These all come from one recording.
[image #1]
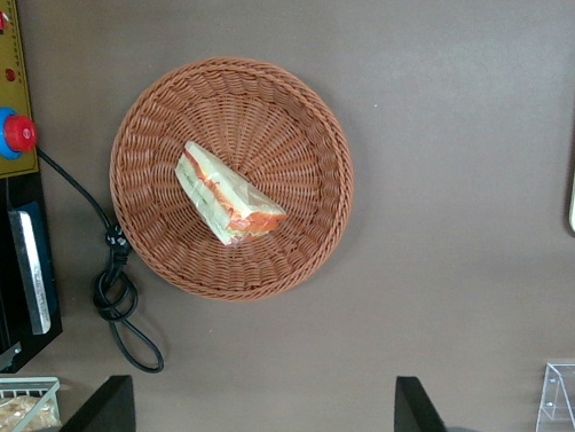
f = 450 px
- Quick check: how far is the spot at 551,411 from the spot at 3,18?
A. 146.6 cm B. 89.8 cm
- B. 89.8 cm
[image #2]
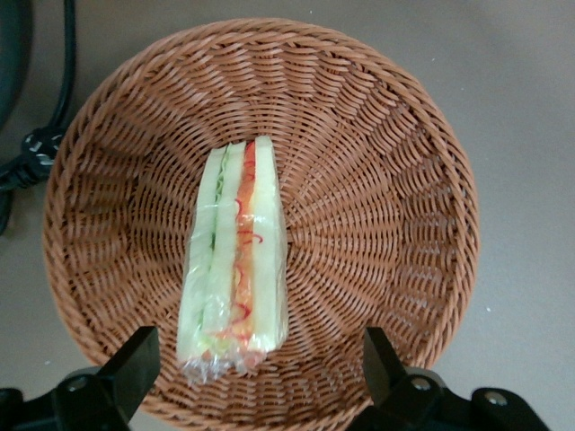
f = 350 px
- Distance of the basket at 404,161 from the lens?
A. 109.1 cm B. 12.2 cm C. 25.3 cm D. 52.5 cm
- C. 25.3 cm
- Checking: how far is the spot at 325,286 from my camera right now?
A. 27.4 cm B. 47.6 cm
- A. 27.4 cm
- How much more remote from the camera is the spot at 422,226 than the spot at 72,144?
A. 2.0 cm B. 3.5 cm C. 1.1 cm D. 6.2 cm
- B. 3.5 cm
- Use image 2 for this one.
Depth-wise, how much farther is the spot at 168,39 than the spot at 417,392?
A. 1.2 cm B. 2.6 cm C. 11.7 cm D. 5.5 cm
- C. 11.7 cm
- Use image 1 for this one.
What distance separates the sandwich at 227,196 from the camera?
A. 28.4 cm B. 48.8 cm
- B. 48.8 cm
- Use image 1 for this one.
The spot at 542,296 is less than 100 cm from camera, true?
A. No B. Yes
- B. Yes
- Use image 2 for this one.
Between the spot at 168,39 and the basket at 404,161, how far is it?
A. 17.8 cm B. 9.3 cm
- A. 17.8 cm
